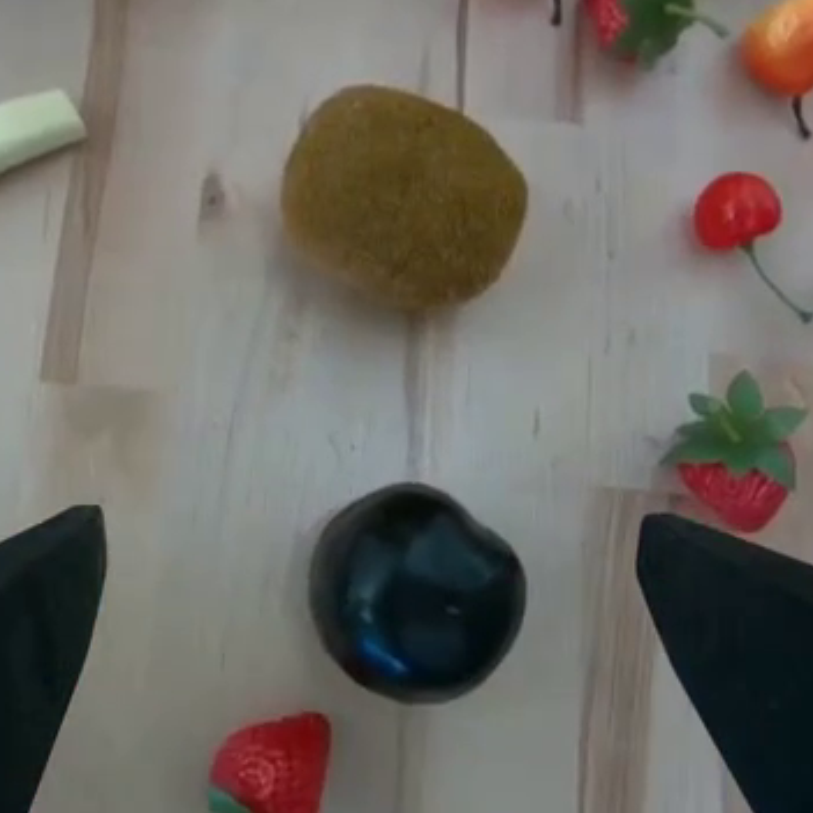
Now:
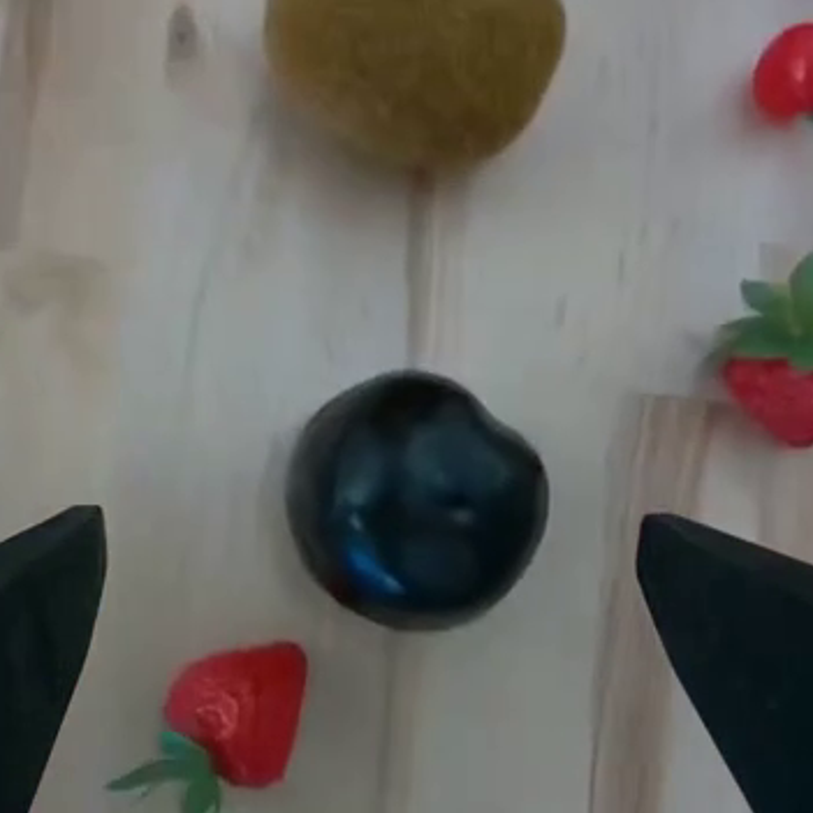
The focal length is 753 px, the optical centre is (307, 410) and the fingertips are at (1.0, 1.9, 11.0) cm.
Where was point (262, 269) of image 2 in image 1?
[285, 394]
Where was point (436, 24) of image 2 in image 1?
[420, 207]
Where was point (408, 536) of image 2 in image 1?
[411, 625]
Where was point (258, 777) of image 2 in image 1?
out of view
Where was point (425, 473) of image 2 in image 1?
[422, 574]
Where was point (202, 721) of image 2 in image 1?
[244, 783]
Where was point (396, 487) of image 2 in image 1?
[399, 586]
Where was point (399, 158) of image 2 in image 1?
[395, 304]
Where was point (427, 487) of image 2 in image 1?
[424, 586]
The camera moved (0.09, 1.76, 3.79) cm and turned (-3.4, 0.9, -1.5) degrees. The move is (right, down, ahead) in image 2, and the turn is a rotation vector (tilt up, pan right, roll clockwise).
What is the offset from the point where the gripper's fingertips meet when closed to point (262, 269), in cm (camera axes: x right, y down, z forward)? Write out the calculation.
In image 1: (285, 394)
Lens distortion: small
Corrected for the turn = (285, 394) rotated by (3.4, -0.9, 1.5) degrees = (274, 348)
Shift in y = 348 - 269 = 79 px
Pixels from centre = 348 - 410 = -62 px
Depth = (focal length * move down - pixels from centre * move ahead) / shift = (753 * 1.76 - (-62) * 3.79) / 79 = (1325.28 - (-234.98)) / 79 = 1560.26 / 79 = 19.8 cm
Right of the camera = (x - centre x) * depth / focal length = (262 - 307) * 19.8 / 753 = -1.2 cm
Down from the camera = (y - centre y) * depth / focal length = (269 - 410) * 19.8 / 753 = -3.7 cm
Offset = (right, down, depth) - fingertips = (-1.2, -3.7, 19.8) - (1.0, 1.9, 11.0) = (-2.2, -5.6, 8.8) cm
Is that point where the fingertips would close? no
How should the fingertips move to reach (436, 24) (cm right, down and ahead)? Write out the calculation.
In image 1: (420, 207)
Lens distortion: small
Corrected for the turn = (420, 207) rotated by (3.4, -0.9, 1.5) degrees = (416, 162)
Shift in y = 162 - 24 = 138 px
Pixels from centre = 162 - 410 = -248 px
Depth = (focal length * move down - pixels from centre * move ahead) / shift = (753 * 1.76 - (-248) * 3.79) / 138 = (1325.28 - (-939.92)) / 138 = 2265.2 / 138 = 16.4 cm
Right of the camera = (x - centre x) * depth / focal length = (436 - 307) * 16.4 / 753 = 2.8 cm
Down from the camera = (y - centre y) * depth / focal length = (24 - 410) * 16.4 / 753 = -8.4 cm
Offset = (right, down, depth) - fingertips = (2.8, -8.4, 16.4) - (1.0, 1.9, 11.0) = (1.8, -10.3, 5.4) cm
Is that point where the fingertips would close? no
